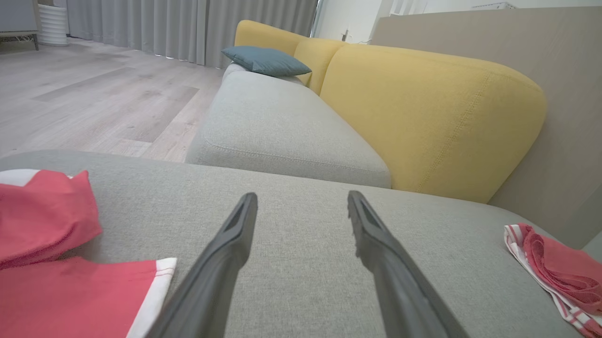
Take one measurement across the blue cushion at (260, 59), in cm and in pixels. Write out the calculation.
Real size: about 65.1 cm
Endpoints: (221, 51), (311, 71)
Size in pixels = sqrt((311 - 221)^2 + (71 - 51)^2) = 92 px
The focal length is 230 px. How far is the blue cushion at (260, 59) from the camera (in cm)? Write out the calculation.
Distance = focal length * real size / size in pixels = 230 * 65.1 / 92 = 162.7 cm
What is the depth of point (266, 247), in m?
0.24
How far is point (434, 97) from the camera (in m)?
0.62
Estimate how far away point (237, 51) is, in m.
1.57
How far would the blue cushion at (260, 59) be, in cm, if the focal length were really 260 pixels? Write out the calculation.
Distance = focal length * real size / size in pixels = 260 * 65.1 / 92 = 184.0 cm
